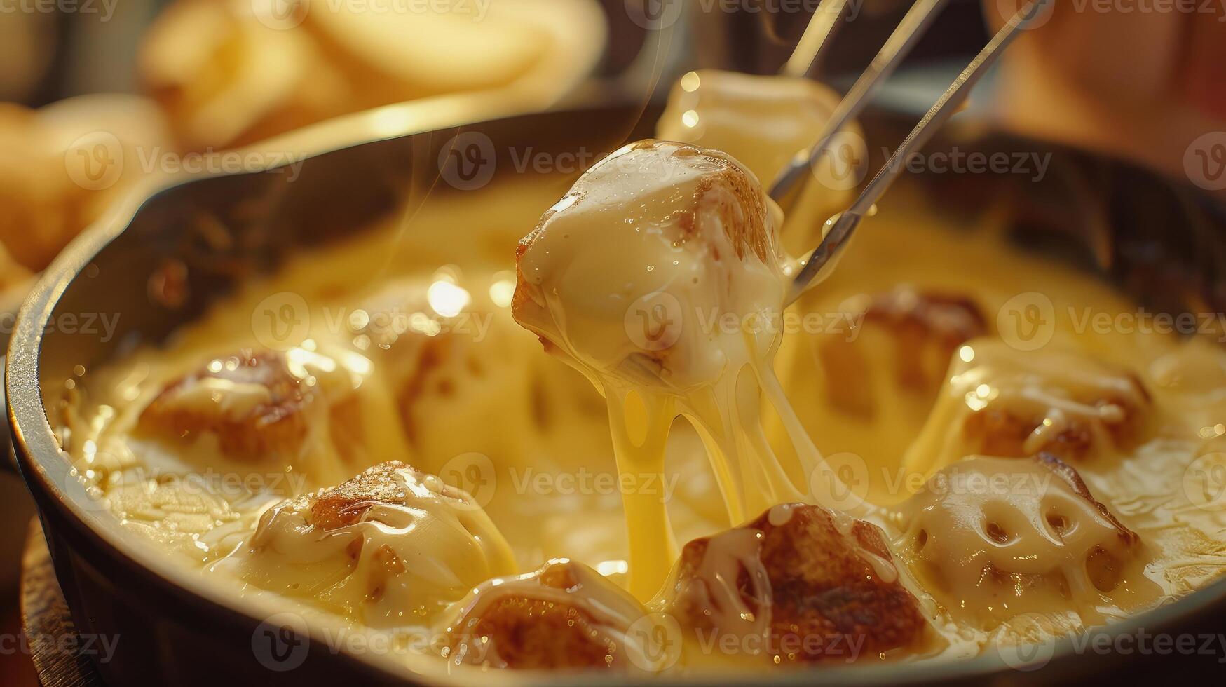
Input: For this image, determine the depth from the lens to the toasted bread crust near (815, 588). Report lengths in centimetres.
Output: 21.7 centimetres
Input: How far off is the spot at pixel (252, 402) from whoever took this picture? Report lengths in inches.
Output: 10.7 inches
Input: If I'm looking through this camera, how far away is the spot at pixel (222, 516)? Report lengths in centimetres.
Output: 24.9 centimetres
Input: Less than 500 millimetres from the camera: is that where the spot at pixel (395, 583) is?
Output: yes
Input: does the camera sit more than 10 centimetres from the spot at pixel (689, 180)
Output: yes
